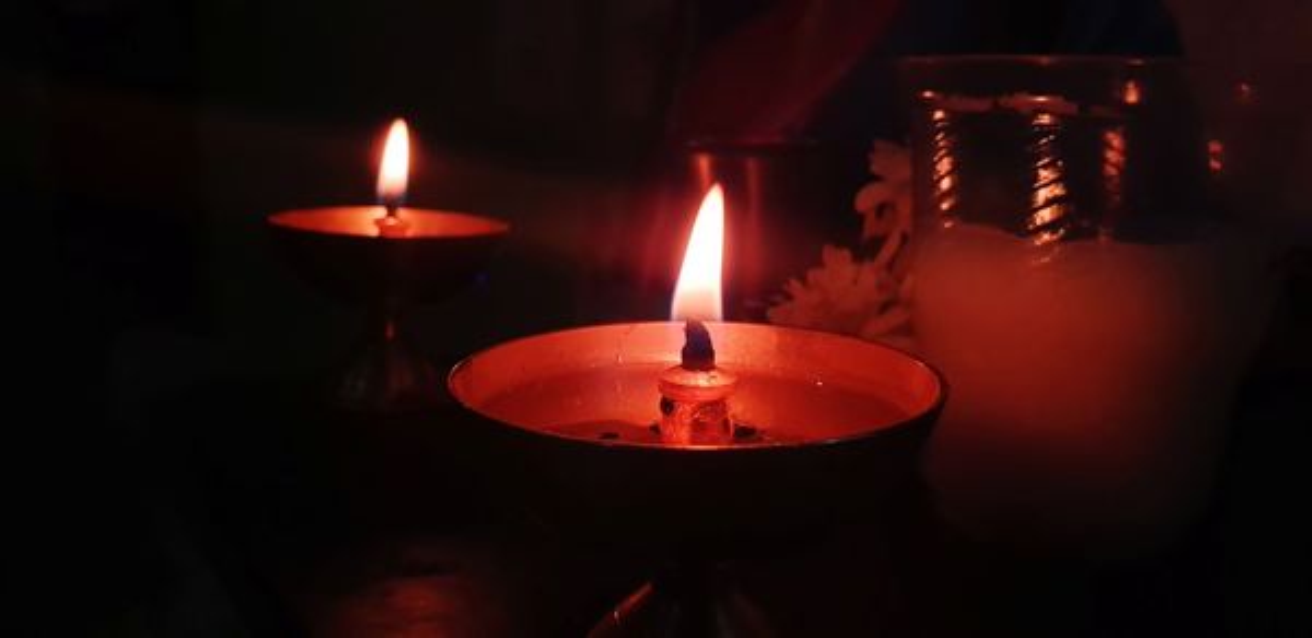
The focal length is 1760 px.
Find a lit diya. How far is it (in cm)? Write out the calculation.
Pixel: (388, 274)
Edge pixels: (385, 409), (396, 121)
Size in the image = √((396 − 385)² + (409 − 121)²) = 288 px
True size ≈ 8.0 cm
Distance from the camera = focal length × true size / size in the image = 1760 × 8.0 / 288 = 48.9 cm
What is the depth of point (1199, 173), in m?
0.385
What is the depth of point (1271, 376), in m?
0.416
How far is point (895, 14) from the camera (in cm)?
64.6
